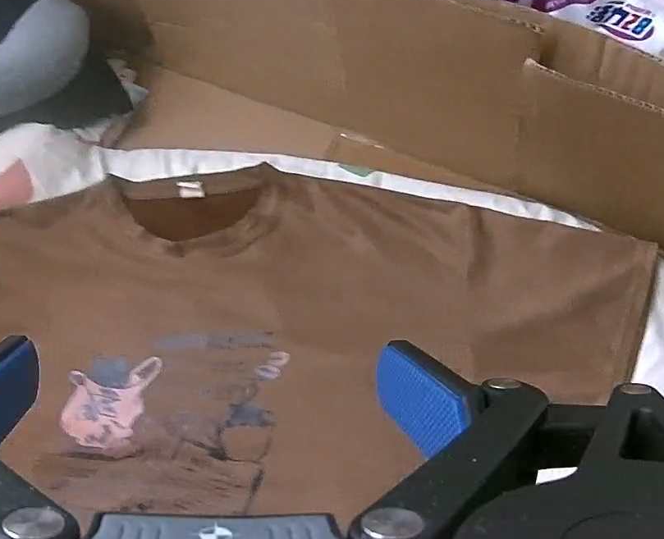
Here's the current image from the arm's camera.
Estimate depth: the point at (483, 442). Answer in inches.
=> 3.1 inches
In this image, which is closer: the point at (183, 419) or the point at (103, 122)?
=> The point at (183, 419)
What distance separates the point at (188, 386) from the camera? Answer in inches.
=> 21.9 inches
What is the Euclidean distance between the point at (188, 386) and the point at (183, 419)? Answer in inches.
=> 1.3 inches
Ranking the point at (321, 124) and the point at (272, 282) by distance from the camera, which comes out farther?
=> The point at (321, 124)
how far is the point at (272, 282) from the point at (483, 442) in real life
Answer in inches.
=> 20.9 inches
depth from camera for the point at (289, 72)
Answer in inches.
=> 27.1 inches
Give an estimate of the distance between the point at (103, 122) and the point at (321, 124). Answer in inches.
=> 11.3 inches
